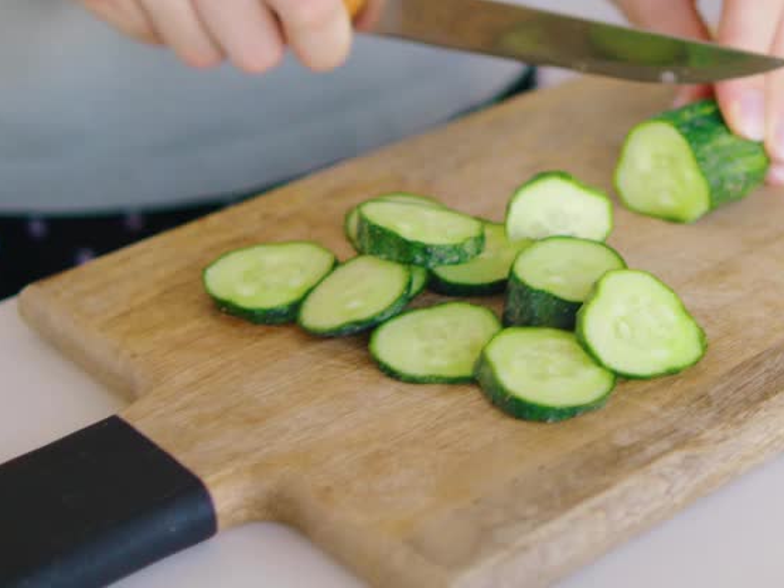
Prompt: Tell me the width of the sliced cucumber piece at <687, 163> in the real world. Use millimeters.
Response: 35 millimeters

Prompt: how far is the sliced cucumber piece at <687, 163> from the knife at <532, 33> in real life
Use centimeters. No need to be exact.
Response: 7 centimeters

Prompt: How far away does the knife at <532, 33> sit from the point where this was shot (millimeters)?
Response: 772 millimeters

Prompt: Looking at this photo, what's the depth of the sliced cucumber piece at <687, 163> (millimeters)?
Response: 749 millimeters

